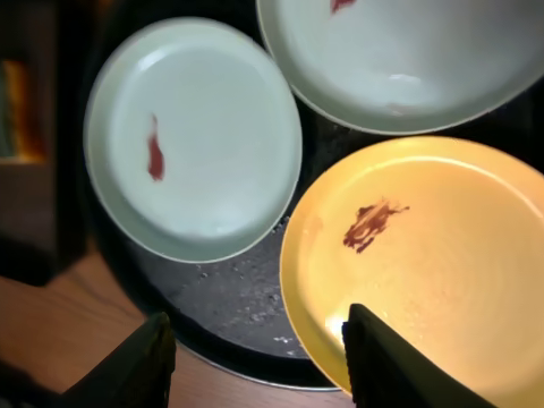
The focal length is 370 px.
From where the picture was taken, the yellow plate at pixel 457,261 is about 246 mm away.
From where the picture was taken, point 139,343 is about 73 mm away.
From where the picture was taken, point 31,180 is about 347 mm away.
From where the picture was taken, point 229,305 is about 310 mm away.
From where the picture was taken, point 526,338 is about 238 mm away.
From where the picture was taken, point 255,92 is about 269 mm away.
